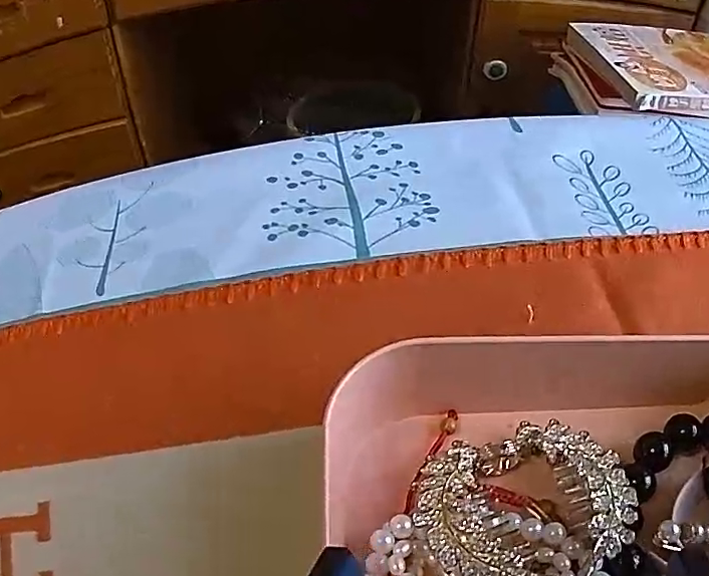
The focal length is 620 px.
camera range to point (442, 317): 10.0 in
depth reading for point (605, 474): 7.4 in
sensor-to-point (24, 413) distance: 9.5 in
